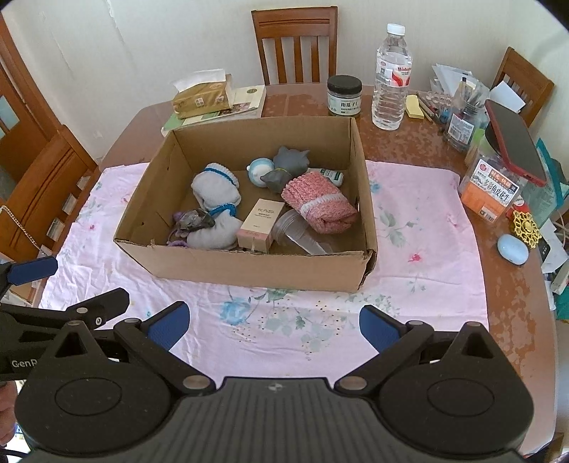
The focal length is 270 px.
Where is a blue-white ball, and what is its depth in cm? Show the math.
Pixel: (261, 170)
Opposite edges: (253, 184), (264, 157)
Span in the image = sqrt((264 - 253)**2 + (184 - 157)**2) = 29 px
Actual span ~ 4.4 cm
Distance from the camera = focal length * actual span / span in the image = 270 * 4.4 / 29 = 41.0 cm
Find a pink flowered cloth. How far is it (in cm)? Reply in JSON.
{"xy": [419, 221], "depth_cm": 35.1}
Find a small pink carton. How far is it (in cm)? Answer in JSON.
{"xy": [258, 223], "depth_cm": 34.3}
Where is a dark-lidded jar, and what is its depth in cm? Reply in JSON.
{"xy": [344, 95], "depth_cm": 44.8}
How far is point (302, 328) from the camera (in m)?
0.302
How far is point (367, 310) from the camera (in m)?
0.122
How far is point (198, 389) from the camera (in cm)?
5.4
